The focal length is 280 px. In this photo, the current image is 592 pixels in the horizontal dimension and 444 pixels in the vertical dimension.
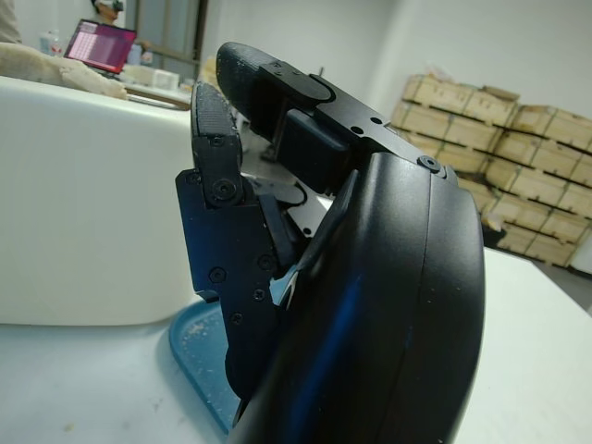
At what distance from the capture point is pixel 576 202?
267.6 cm

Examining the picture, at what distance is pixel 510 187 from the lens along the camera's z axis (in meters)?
2.796

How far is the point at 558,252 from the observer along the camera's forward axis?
2908 millimetres

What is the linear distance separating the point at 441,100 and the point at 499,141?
79.3 centimetres

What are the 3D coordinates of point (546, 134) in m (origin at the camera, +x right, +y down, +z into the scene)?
(2.441, -0.771, 2.544)

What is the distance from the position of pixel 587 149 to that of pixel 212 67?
3401 mm

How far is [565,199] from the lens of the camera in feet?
8.844

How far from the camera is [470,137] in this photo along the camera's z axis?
120.35 inches

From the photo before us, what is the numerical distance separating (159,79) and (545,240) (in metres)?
3.876

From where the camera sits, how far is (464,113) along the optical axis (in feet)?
9.761

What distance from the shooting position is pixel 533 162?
8.723ft

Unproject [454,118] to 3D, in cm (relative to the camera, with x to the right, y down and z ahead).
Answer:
(185.4, -107.3, 302.3)

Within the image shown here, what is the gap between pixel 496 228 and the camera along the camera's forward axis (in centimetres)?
279.8

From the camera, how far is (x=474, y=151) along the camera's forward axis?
3.099 metres

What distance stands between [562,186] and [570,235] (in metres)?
0.563

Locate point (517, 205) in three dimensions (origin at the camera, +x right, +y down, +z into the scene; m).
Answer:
(2.401, -0.117, 2.843)
